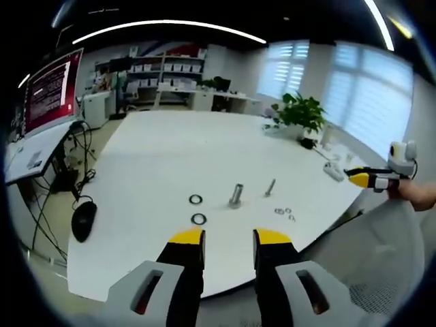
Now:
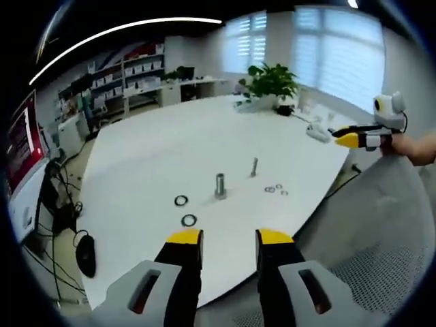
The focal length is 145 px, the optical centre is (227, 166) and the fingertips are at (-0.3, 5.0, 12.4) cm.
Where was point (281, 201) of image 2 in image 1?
[288, 224]
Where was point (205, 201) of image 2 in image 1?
[218, 206]
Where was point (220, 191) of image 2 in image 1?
[235, 201]
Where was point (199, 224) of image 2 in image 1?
[208, 225]
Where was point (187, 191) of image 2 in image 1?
[203, 192]
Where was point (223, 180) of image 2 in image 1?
[241, 191]
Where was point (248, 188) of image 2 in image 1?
[260, 205]
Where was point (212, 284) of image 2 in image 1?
[212, 282]
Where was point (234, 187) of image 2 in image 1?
[248, 200]
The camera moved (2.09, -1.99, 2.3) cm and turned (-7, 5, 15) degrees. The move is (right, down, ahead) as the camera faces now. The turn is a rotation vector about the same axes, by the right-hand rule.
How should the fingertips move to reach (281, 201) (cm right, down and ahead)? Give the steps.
In image 1: (288, 224)
Lens distortion: too large to triangulate
Depth by eye ≈ 34.2 cm
Right of the camera ≈ 13.7 cm
Down from the camera ≈ 8.9 cm
From the fingertips = (right, down, depth) − fingertips = (13.7, 8.9, 34.2) − (-0.3, 5.0, 12.4) = (14.0, 3.9, 21.8) cm
Between the fingers? no
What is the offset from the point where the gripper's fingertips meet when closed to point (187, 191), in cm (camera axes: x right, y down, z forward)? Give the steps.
In image 1: (203, 192)
Lens distortion: too large to triangulate
Depth by eye ≈ 36.3 cm
Right of the camera ≈ -10.5 cm
Down from the camera ≈ 6.5 cm
From the fingertips = (right, down, depth) − fingertips = (-10.5, 6.5, 36.3) − (-0.3, 5.0, 12.4) = (-10.2, 1.5, 23.9) cm
Between the fingers? no
